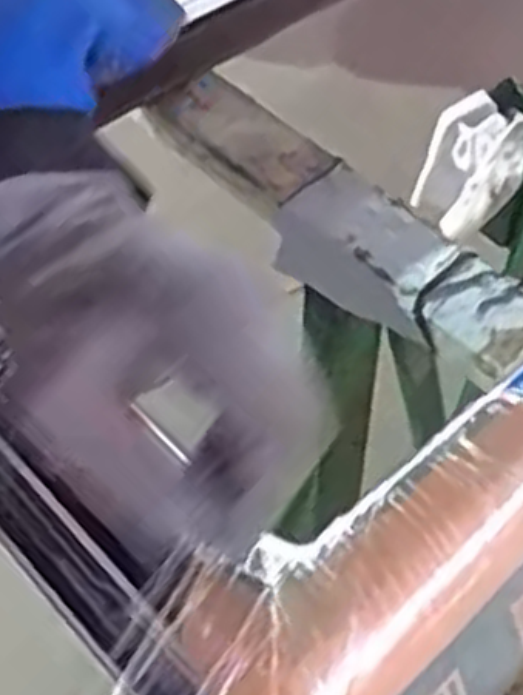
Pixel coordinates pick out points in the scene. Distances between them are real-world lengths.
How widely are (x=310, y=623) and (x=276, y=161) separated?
42.7 centimetres

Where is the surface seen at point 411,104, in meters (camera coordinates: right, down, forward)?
(0.267, -0.437, 1.916)

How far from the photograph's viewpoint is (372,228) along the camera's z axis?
0.721 m

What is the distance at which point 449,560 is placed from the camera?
0.430 m

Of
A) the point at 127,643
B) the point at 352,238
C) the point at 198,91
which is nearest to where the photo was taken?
the point at 127,643

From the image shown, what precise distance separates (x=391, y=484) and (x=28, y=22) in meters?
0.227

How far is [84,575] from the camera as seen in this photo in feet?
1.577

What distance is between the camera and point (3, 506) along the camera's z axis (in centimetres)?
50.3

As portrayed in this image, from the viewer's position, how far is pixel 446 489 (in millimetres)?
442

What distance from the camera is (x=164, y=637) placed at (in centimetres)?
44.8

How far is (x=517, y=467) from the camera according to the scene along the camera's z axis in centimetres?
45.0

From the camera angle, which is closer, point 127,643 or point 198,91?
point 127,643

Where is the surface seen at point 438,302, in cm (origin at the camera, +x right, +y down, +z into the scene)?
(11.3, -2.8, 68.9)

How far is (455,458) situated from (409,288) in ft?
0.860

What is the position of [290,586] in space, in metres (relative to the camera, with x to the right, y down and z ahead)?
(0.012, 0.088, 0.418)

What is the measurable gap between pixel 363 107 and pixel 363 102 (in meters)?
0.012

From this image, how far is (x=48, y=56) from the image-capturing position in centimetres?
40.6

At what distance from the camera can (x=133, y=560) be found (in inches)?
17.76

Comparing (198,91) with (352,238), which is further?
(198,91)

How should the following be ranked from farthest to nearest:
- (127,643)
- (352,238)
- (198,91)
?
(198,91) > (352,238) > (127,643)

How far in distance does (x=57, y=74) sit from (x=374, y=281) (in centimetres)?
33.9

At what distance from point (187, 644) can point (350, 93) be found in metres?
1.653

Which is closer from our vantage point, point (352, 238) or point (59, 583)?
point (59, 583)
